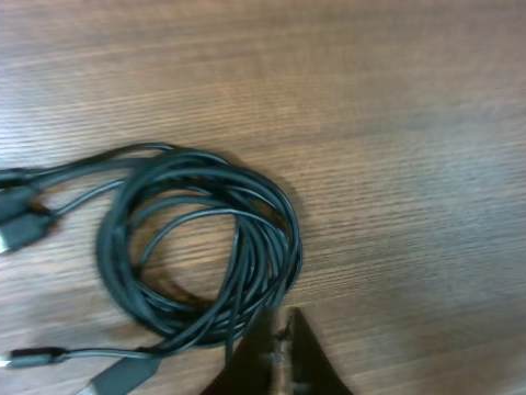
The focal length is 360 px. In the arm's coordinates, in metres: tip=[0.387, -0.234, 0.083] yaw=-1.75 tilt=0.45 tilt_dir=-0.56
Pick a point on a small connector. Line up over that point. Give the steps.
Small connector: at (1, 239)
Where the gripper would land: (253, 258)
Offset right in the picture ≈ -0.116 m
Offset up in the picture ≈ 0.012 m
Picture right, in the arm's axes = (cos(yaw), sin(yaw)) = (cos(-1.75), sin(-1.75)) = (-0.178, -0.984)
Picture up, in the arm's axes = (-sin(yaw), cos(yaw)) = (0.984, -0.178)
Move = offset right * picture right + offset up * picture up = -0.116 * (-0.178, -0.984) + 0.012 * (0.984, -0.178) = (0.032, 0.112) m
Target = tip + move = (0.387, -0.234) + (0.032, 0.112) = (0.419, -0.122) m
Length of the move = sqrt(0.032^2 + 0.112^2) = 0.116 m
Lined up to begin with (within 0.02 m)? 0.116 >= 0.02, so no
